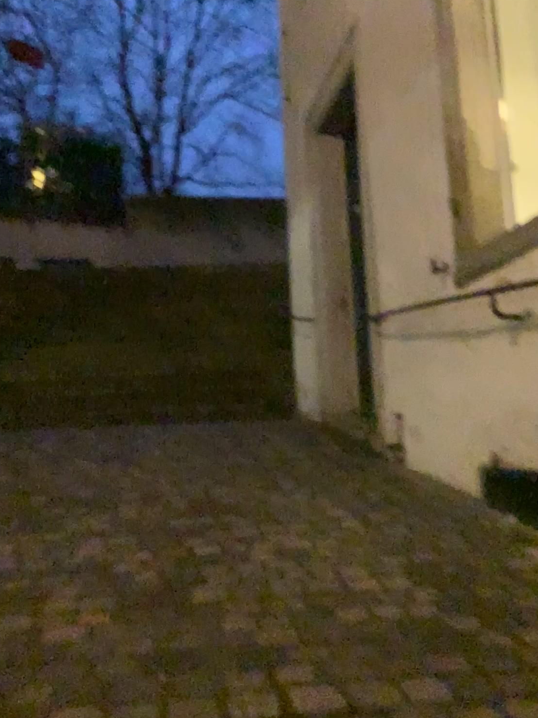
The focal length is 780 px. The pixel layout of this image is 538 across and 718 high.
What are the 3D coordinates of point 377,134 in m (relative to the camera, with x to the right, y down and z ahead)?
(0.61, -1.26, 4.34)

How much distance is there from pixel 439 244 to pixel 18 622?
8.23 feet

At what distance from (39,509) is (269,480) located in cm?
107

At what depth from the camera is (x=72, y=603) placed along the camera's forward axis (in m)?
2.10

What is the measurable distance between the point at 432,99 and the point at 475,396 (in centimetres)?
144

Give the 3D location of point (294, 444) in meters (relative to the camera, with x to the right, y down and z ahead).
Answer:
(0.16, 0.53, 4.88)

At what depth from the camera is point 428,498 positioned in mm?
3337

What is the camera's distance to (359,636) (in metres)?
1.80

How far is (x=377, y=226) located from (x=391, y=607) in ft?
9.15

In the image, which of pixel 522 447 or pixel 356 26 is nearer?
pixel 522 447

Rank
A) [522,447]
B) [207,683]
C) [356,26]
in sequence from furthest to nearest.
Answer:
[356,26] > [522,447] > [207,683]

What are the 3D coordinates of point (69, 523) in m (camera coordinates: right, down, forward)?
(-0.76, 0.62, 2.99)

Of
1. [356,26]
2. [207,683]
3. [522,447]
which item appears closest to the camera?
[207,683]

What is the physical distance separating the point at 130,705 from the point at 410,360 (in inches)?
111

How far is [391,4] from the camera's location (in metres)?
4.05

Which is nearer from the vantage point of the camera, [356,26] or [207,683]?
[207,683]

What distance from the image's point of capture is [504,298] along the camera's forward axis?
294 centimetres

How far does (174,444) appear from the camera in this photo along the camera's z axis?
4.99m

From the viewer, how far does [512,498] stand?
290 centimetres

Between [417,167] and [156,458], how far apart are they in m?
2.17

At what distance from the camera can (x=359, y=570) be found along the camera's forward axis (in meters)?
2.28

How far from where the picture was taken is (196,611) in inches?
78.9
